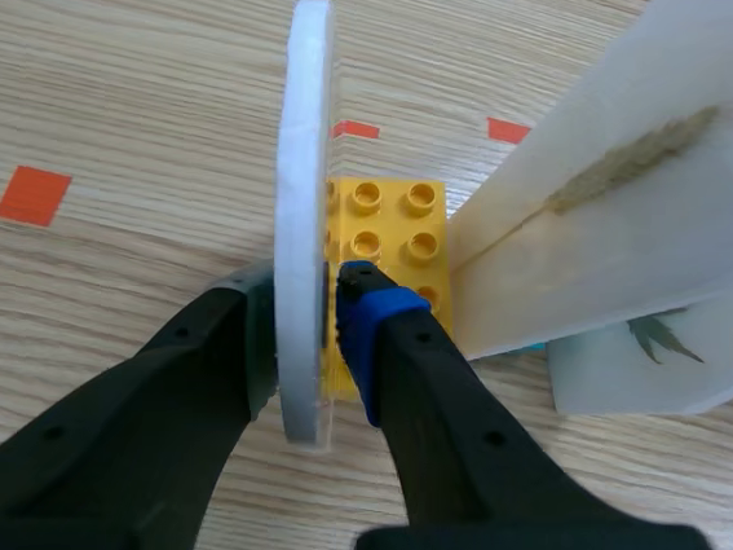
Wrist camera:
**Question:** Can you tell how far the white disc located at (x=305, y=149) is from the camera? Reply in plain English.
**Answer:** Its depth is about 0.074 meters.

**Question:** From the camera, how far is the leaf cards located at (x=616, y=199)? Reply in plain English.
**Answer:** I'd estimate 0.084 meters.

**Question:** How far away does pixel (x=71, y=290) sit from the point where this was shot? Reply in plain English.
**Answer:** About 0.168 meters.

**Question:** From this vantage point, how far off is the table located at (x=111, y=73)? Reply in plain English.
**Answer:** Looks like 0.191 meters.

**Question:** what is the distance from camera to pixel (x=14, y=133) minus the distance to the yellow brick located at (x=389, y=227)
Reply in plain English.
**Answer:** The gap is 0.027 meters.

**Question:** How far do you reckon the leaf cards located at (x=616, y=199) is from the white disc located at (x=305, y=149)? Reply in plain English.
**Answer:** My estimate is 0.052 meters.

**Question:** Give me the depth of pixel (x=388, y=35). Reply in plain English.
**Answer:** Roughly 0.219 meters from the viewpoint.

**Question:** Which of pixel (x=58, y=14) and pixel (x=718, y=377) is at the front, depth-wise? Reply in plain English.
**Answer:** Pixel (x=718, y=377) is the nearer one.

